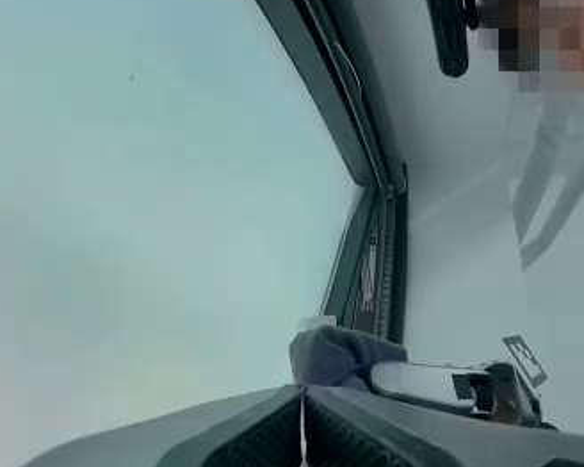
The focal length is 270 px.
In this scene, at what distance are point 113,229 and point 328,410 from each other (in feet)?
0.753

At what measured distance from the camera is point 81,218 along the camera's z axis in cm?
19.4

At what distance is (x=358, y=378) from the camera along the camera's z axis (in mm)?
152

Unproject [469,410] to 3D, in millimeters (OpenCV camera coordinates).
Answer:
(118, 115, 136)

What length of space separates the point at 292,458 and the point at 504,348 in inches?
7.80

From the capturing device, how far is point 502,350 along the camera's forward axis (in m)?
0.176

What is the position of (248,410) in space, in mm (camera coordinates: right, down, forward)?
(-15, 59, 78)

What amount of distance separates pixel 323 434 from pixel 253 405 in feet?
0.095

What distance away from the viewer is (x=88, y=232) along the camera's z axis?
0.199 metres

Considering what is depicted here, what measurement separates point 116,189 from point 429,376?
29.2 cm

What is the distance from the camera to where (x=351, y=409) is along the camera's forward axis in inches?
3.10

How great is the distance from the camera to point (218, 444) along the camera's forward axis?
5.7 cm

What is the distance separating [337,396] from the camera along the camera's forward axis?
89 mm

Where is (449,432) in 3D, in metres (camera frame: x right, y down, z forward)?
(0.045, 0.055, 0.058)

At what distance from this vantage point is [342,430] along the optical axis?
0.074 meters

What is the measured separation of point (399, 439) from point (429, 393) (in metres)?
0.108

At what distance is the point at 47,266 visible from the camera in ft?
0.560
